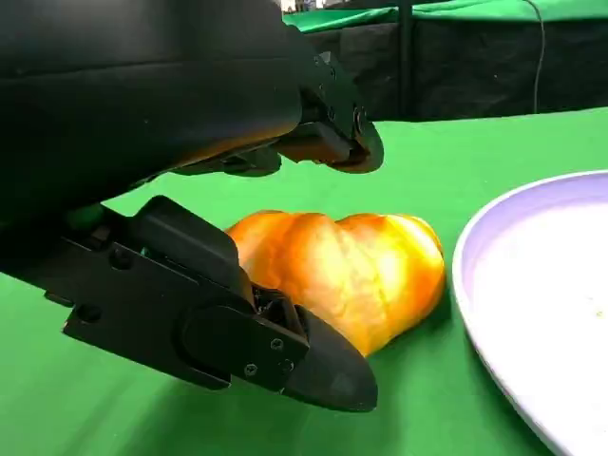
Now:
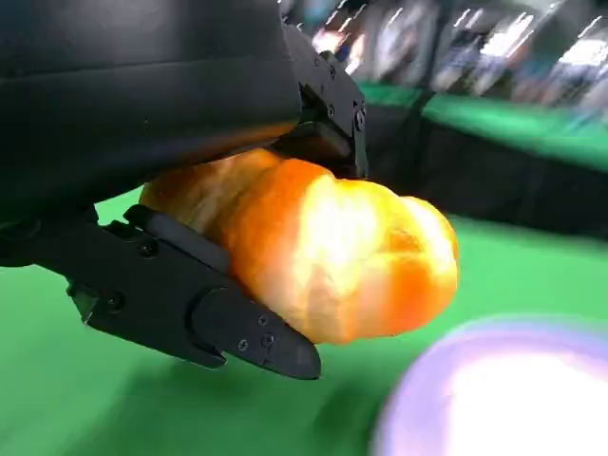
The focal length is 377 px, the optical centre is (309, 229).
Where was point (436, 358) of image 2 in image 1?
[496, 229]
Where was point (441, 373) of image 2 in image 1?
[503, 242]
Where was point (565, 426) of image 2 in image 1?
out of view
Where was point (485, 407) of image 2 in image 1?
[553, 260]
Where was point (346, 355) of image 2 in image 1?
hidden
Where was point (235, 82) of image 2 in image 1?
on the gripper
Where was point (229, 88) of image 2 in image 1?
on the gripper
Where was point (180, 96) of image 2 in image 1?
on the gripper
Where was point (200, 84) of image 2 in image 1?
on the gripper
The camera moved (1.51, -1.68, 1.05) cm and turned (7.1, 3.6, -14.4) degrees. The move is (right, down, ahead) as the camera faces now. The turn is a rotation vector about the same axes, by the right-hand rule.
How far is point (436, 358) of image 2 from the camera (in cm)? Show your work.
Same point in image 1: (496, 229)
Lens distortion: small
Without the rotation = (496, 229) rotated by (-7.1, -3.6, 14.4) degrees = (459, 318)
Parallax in y = 318 - 358 = -40 px
Pixels from centre = 318 - 229 = 89 px
Depth = (focal length * move down - pixels from centre * move ahead) / parallax = (377 * (-1.68) - 89 * 1.05) / (-40) = (-633.36 - 93.45) / (-40) = -726.81 / (-40) = 18.2 cm
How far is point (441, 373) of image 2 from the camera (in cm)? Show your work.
Same point in image 1: (503, 242)
Lens distortion: small
Without the rotation = (503, 242) rotated by (-7.1, -3.6, 14.4) degrees = (463, 332)
Parallax in y = 332 - 373 = -41 px
Pixels from centre = 332 - 229 = 103 px
Depth = (focal length * move down - pixels from centre * move ahead) / parallax = (377 * (-1.68) - 103 * 1.05) / (-41) = (-633.36 - 108.15) / (-41) = -741.51 / (-41) = 18.1 cm
